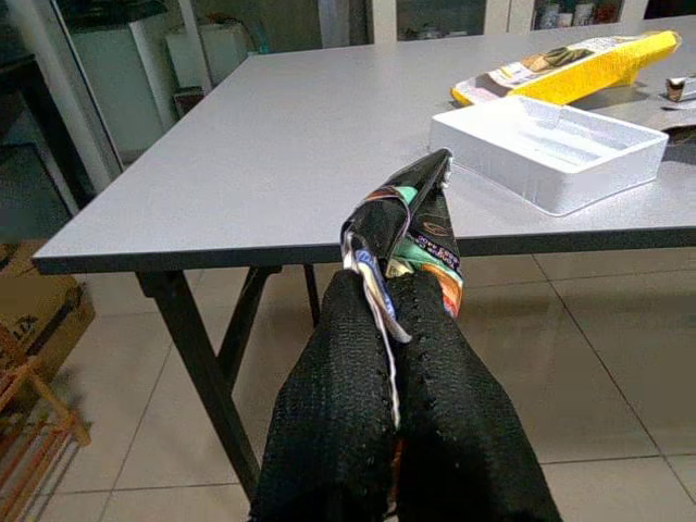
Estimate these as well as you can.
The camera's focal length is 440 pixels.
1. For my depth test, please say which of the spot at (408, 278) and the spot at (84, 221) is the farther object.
spot at (84, 221)
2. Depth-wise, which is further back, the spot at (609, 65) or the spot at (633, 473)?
spot at (633, 473)
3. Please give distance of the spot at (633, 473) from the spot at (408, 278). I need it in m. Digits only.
1.034
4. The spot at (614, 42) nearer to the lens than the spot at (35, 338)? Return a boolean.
True
